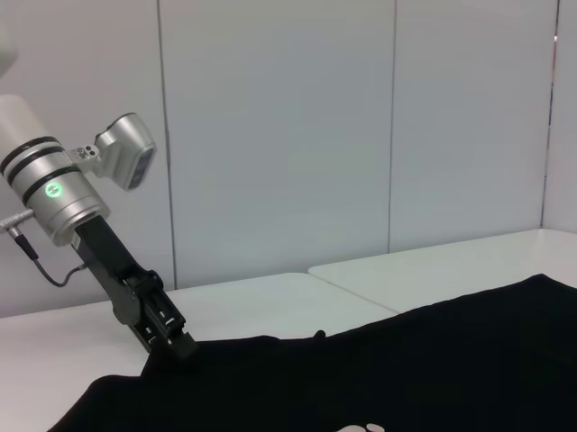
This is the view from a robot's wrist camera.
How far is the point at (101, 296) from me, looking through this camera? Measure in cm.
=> 75.9 cm
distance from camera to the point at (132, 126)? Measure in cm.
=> 54.4 cm
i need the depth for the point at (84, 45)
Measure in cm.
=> 70.2 cm
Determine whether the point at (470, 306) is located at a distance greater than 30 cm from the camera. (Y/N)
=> Y
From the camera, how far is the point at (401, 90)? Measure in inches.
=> 37.2 in
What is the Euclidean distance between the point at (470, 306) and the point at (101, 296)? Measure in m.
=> 0.493 m
